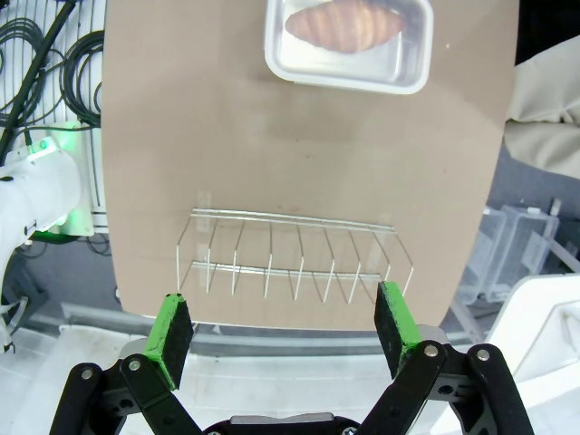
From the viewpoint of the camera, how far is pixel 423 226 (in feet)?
1.61

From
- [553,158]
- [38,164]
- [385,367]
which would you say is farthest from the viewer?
[385,367]

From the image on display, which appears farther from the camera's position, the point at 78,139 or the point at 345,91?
the point at 78,139

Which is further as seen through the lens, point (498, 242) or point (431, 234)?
point (498, 242)

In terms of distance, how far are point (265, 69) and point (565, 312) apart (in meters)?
0.91

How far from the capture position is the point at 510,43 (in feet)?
1.22

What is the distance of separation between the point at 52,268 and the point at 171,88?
1.68 m

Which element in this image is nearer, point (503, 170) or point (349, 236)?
point (349, 236)

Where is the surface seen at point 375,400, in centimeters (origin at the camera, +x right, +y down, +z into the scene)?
(43.9, 91.3, 149.9)

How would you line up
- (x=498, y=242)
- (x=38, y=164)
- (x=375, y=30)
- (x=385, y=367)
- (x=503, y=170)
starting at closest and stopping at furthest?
(x=375, y=30)
(x=38, y=164)
(x=503, y=170)
(x=498, y=242)
(x=385, y=367)

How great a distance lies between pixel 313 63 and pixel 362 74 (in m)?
0.07

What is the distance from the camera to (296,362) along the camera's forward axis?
1.74 meters

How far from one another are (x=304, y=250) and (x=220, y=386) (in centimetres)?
134.9

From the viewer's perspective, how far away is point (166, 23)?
0.35 meters

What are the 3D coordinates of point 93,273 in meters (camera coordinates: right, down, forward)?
(-1.041, 0.262, 1.516)

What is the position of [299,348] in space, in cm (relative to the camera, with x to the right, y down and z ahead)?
(5.0, 71.5, 179.8)

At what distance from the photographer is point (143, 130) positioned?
1.339 ft

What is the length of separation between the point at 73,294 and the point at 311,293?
166.8 cm

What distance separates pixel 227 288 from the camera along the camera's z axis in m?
0.52

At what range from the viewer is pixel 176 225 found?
467 millimetres

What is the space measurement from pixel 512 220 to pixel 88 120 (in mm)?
1745

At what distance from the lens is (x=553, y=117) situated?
37.8cm

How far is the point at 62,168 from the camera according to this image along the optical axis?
0.52 m
